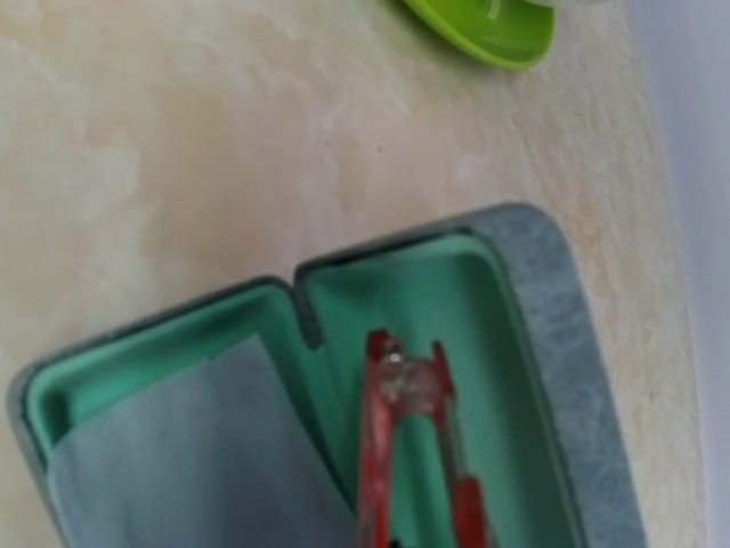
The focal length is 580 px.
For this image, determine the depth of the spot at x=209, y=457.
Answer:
4.8 inches
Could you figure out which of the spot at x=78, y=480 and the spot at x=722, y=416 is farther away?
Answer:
the spot at x=722, y=416
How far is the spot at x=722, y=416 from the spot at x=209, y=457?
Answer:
16.4 inches
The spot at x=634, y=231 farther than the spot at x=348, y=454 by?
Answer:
7.9 inches
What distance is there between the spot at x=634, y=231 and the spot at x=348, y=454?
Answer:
10.7 inches
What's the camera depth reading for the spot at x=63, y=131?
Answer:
4.7 inches
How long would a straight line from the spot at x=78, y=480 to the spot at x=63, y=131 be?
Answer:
2.9 inches
